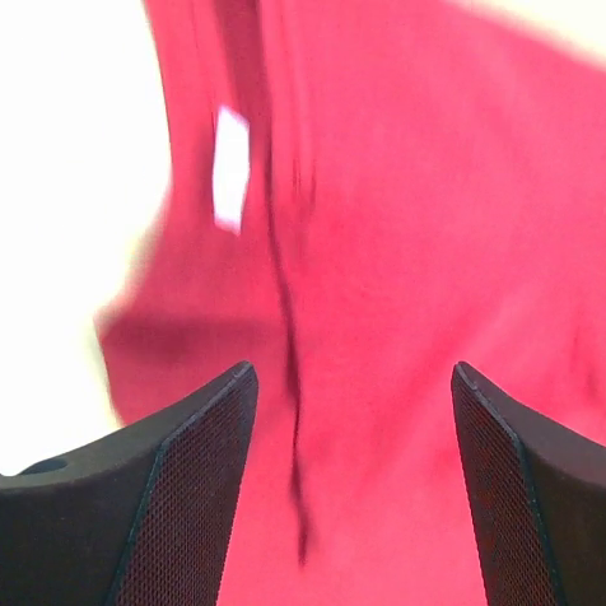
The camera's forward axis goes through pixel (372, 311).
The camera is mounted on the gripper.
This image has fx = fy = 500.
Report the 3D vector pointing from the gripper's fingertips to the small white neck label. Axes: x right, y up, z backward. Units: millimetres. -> (-48, 81, -44)
